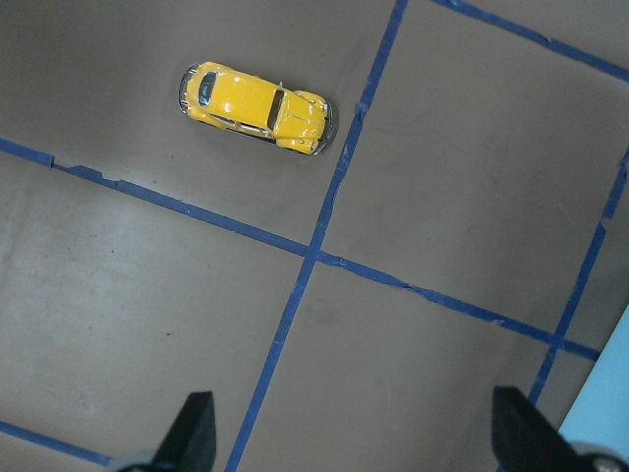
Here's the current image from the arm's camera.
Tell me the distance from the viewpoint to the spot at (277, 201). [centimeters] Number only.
39.6

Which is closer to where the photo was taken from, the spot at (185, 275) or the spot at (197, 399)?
spot at (197, 399)

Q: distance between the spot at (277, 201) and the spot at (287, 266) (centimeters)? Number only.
5.8

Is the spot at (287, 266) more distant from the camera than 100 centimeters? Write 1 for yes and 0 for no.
0

